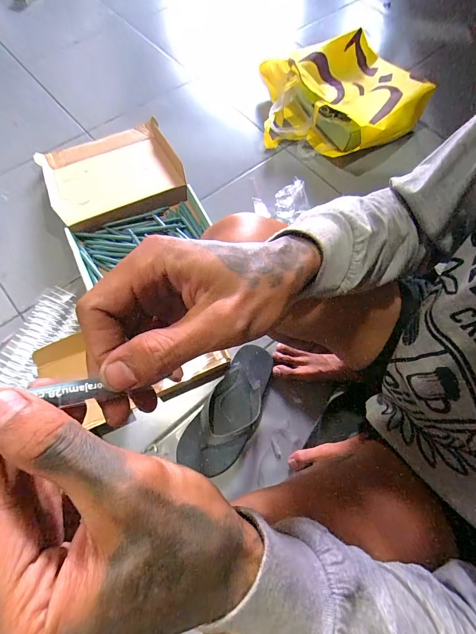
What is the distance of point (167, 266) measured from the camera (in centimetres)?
15.1

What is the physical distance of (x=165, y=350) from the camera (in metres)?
0.141

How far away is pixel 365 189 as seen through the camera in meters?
0.978

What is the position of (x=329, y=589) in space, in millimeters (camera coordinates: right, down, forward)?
(46, 136, 153)

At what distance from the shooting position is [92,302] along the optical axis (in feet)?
0.494

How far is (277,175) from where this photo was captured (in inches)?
33.00

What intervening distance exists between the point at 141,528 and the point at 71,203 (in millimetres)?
816

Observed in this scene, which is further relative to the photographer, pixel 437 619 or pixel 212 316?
pixel 437 619

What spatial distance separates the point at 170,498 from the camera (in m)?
0.119

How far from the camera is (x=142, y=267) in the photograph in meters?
0.150

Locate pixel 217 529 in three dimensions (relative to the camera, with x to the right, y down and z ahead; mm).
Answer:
(-8, 88, 127)

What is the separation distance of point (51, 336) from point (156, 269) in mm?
606

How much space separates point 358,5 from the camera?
1135mm

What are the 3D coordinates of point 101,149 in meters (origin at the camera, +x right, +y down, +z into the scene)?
(-0.365, -0.448, 0.822)

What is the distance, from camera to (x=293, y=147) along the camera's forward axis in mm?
842

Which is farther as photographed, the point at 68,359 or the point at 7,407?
the point at 68,359

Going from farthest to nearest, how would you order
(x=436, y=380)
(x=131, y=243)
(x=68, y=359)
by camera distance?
1. (x=131, y=243)
2. (x=68, y=359)
3. (x=436, y=380)

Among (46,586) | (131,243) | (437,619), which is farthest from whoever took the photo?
(131,243)

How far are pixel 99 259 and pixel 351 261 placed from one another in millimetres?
618

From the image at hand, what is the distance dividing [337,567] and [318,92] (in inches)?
38.45

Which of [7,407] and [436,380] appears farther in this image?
[436,380]

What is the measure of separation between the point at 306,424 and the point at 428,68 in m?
0.926

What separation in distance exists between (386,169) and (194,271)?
101.7cm
